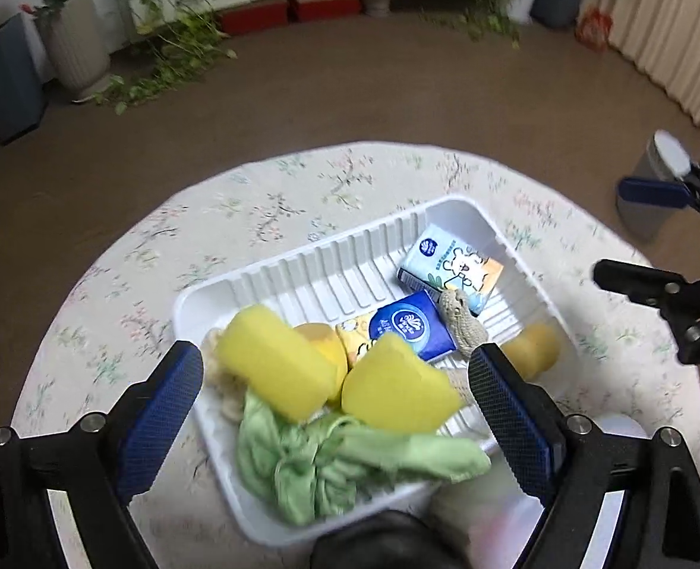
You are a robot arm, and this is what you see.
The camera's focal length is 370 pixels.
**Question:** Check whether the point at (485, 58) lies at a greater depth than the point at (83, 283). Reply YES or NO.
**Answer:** YES.

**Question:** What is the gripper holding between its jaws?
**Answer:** Nothing is clearly held

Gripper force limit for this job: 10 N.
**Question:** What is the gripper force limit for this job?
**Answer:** 10 N

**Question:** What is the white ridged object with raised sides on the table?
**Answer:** A plastic tray

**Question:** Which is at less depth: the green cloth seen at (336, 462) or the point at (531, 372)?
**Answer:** The green cloth seen at (336, 462) sits closer.

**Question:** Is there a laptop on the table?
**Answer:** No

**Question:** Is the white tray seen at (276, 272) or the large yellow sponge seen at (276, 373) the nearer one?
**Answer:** The large yellow sponge is closer.

